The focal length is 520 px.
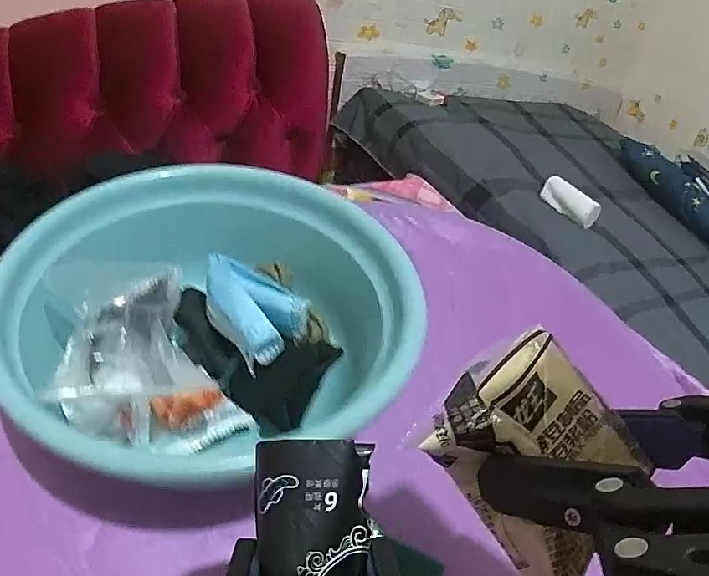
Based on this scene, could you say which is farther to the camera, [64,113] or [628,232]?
[628,232]

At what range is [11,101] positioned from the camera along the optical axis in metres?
0.836

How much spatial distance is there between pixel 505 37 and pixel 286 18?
0.883m

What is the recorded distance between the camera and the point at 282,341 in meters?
0.304

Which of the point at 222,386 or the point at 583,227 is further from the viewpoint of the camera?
the point at 583,227

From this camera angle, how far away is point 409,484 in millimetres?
319

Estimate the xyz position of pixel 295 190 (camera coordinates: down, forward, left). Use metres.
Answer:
(-0.077, 0.394, 0.044)

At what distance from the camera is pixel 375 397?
249mm

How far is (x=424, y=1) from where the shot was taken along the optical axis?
139.0cm

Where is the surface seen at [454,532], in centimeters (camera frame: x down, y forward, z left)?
(15.3, 29.7, -6.7)

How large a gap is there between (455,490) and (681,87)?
2.359 meters

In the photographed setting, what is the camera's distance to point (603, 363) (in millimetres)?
444

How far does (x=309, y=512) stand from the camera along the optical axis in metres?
0.098

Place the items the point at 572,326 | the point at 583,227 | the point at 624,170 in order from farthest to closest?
the point at 624,170
the point at 583,227
the point at 572,326

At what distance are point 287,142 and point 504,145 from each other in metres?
0.586

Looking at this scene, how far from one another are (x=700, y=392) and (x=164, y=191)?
525 mm

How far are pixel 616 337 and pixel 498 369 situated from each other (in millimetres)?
385

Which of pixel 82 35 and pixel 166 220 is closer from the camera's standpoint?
pixel 166 220

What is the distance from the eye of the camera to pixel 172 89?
103.1cm

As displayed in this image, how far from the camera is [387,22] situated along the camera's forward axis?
4.543ft

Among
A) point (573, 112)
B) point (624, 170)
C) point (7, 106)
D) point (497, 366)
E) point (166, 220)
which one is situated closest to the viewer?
point (497, 366)

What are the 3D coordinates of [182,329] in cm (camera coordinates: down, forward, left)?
(2.7, 35.2, 12.2)

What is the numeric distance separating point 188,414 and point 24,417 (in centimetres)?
11.3
